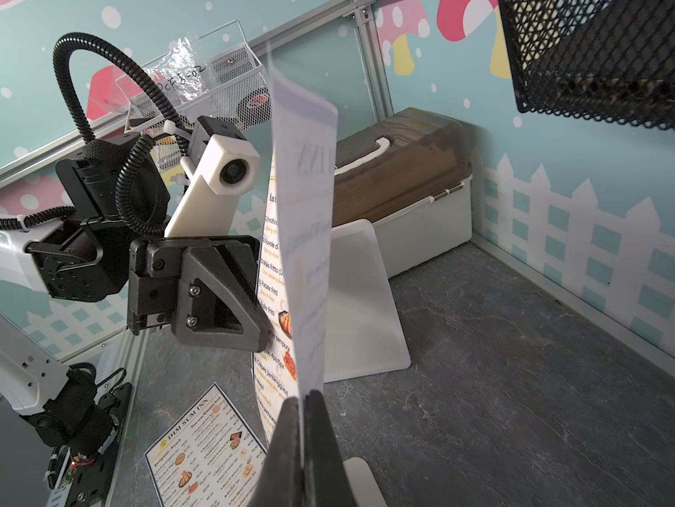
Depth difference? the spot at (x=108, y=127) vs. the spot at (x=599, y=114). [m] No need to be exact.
0.36
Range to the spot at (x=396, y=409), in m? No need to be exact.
0.43
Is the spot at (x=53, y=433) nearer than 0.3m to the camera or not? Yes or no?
No.
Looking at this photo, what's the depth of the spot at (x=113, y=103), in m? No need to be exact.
0.55
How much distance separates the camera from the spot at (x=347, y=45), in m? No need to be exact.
0.67
